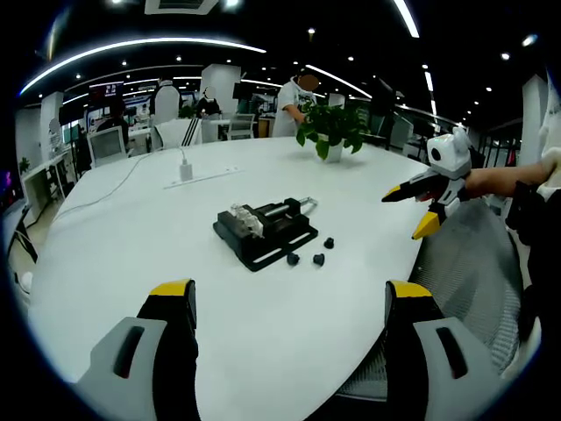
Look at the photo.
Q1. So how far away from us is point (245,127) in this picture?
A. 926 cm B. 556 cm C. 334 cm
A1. C. 334 cm

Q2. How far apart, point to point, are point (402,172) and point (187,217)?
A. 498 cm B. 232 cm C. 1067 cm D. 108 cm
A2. D. 108 cm

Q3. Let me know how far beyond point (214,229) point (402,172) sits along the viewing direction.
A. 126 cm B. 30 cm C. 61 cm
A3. C. 61 cm

